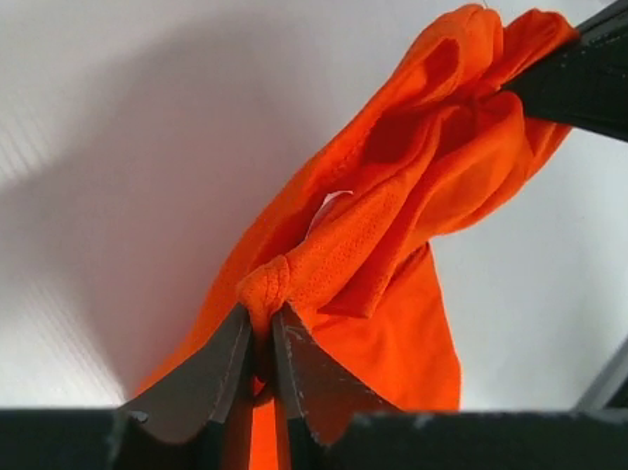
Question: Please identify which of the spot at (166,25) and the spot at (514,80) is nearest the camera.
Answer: The spot at (514,80).

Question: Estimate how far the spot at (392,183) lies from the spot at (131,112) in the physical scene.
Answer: 15 cm.

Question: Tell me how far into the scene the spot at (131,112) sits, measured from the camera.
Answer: 26 cm.

